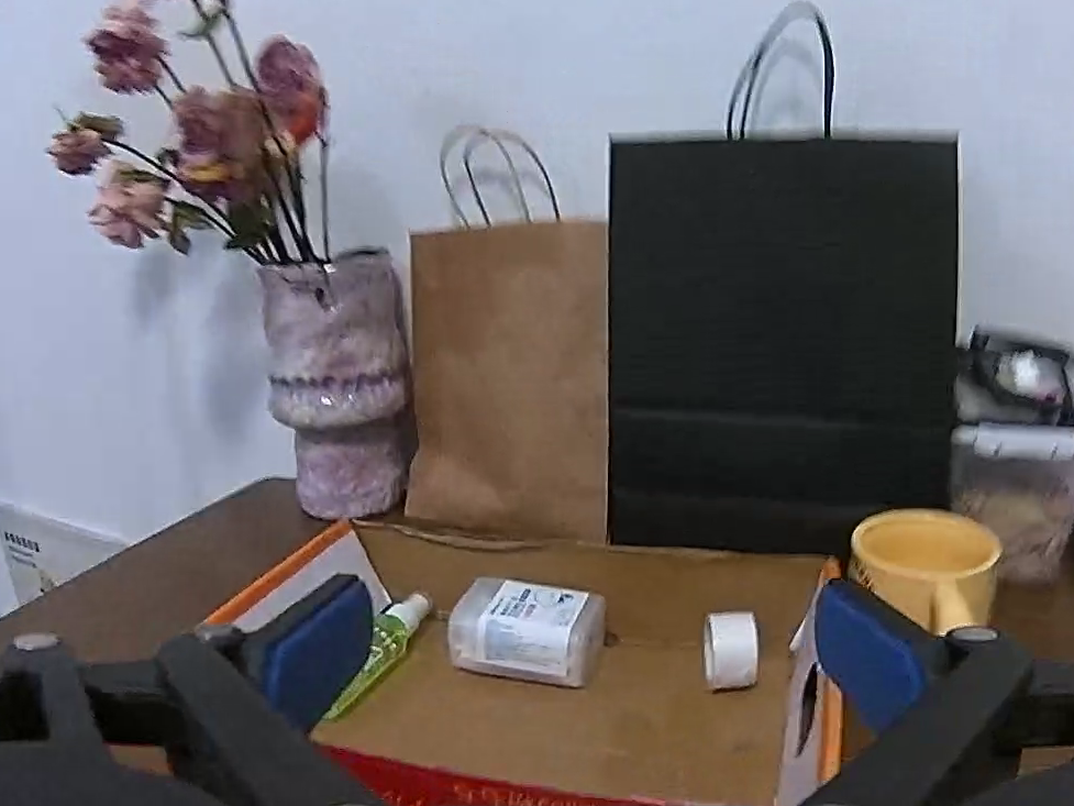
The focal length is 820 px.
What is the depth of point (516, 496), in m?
0.693
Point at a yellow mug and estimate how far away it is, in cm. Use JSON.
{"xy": [952, 547], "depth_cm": 48.6}
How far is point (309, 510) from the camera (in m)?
0.754
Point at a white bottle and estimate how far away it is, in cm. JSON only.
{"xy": [506, 627], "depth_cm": 47.2}
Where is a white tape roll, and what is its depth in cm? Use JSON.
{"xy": [732, 637], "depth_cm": 44.8}
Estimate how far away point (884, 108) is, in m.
0.602
